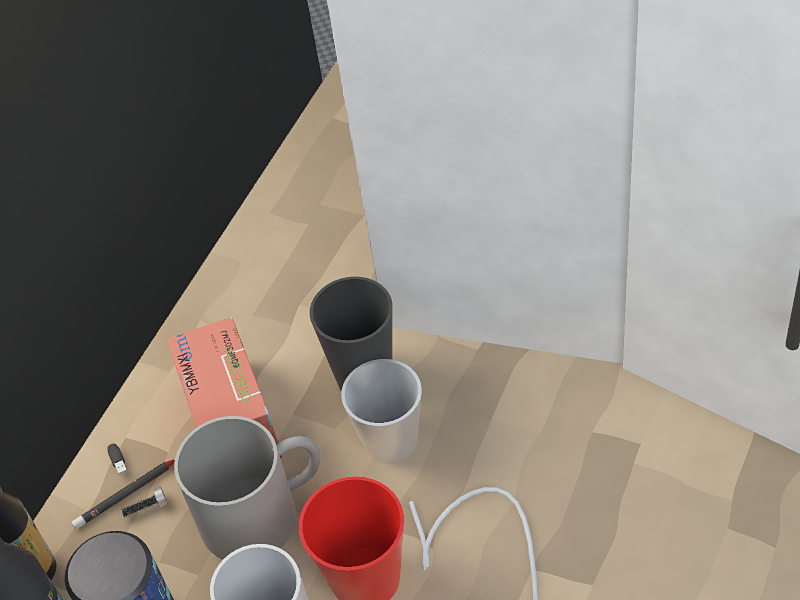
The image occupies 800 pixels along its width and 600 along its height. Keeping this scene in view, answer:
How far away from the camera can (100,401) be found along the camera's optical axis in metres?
1.975

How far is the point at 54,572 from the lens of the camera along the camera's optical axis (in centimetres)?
131.4

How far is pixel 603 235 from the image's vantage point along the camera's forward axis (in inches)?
49.37

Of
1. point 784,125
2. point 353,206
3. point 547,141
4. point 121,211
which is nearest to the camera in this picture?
point 784,125

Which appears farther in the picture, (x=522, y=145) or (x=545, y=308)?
(x=545, y=308)

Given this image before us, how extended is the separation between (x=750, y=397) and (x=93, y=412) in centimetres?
99.7

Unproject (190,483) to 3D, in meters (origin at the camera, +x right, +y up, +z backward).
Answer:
(-0.188, -0.165, -1.291)

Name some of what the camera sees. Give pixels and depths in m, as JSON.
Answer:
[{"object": "bolt", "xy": [147, 502], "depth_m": 1.337}, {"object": "pen", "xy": [122, 494], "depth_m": 1.351}]

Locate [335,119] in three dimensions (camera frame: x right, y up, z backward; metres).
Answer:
(-0.074, 0.207, -1.642)

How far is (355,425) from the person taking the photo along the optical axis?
1.306 meters

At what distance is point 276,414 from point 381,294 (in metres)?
0.166

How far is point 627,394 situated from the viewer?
137.4 centimetres

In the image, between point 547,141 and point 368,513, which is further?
point 368,513

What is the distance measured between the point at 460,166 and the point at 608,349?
268 mm

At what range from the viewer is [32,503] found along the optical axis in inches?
74.15

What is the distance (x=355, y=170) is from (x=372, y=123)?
37.3cm

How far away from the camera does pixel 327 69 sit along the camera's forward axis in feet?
8.532

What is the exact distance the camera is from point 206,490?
133.0 centimetres
